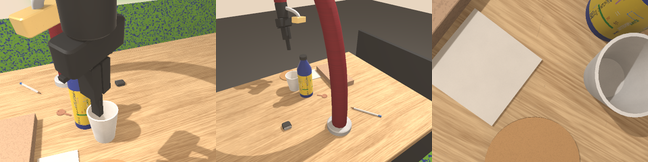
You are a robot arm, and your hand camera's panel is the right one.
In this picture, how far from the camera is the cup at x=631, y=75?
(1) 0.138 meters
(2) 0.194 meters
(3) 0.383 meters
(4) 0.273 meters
4
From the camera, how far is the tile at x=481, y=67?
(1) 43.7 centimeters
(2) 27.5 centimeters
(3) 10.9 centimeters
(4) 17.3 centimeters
2
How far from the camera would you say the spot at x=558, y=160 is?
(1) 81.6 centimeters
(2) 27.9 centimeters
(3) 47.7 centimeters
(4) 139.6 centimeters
2
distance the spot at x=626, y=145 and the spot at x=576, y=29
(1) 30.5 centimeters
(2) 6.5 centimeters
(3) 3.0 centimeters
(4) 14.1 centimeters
4
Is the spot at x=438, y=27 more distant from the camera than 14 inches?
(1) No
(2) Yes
1
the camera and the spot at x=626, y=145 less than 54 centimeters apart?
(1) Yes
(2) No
1
